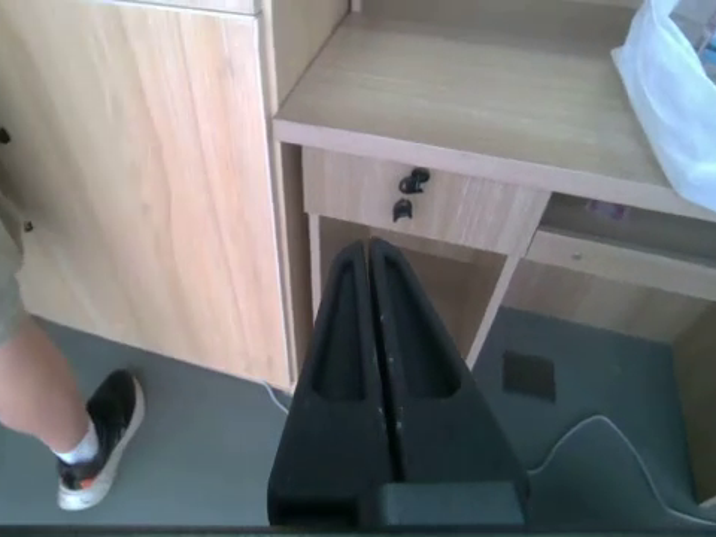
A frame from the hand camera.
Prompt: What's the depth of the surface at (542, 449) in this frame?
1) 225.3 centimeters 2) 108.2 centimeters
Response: 2

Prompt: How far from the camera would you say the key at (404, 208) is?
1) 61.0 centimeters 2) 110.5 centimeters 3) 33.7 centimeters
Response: 1

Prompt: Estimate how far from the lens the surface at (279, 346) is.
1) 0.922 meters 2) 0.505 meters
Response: 1

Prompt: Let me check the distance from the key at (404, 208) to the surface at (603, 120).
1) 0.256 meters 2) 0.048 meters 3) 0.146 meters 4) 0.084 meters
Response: 1

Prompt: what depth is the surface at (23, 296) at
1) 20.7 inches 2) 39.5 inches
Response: 2

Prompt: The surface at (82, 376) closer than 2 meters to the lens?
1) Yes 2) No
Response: 1

